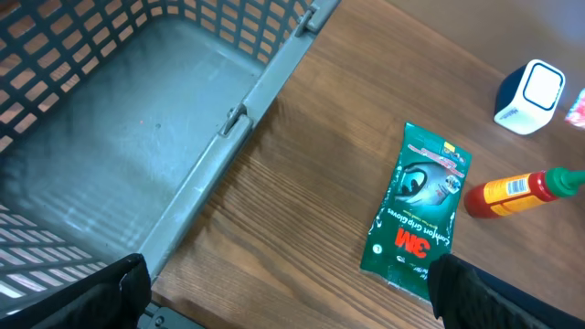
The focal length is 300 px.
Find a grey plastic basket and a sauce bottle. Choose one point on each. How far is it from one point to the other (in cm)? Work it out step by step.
Grey plastic basket: pixel (143, 80), depth ≈ 45.0 cm
Sauce bottle: pixel (506, 196), depth ≈ 45.6 cm
Difference in the image plane ≈ 58.8 cm
Depth difference = 45.6 - 45.0 = 0.6 cm
Total distance = √(difference in the image plane² + depth difference²) = √(58.8² + 0.6²) = 58.8 cm
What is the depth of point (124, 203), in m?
0.386
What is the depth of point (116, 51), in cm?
45.1
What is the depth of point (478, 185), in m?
0.557
